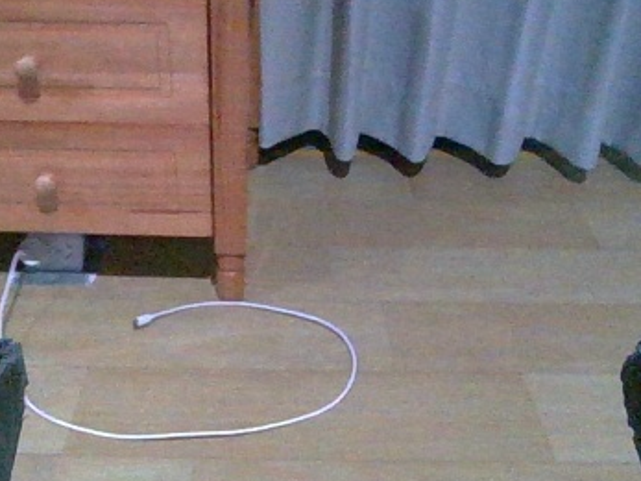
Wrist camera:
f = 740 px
- viewer distance to pixel [242, 411] (cm): 81.4
- viewer distance to pixel [403, 39] (cm): 102.5
- viewer distance to pixel [24, 184] (cm): 82.8
- viewer distance to pixel [353, 428] (cm): 81.1
- viewer distance to pixel [289, 293] (cm): 100.6
- viewer distance to pixel [215, 315] (cm): 94.1
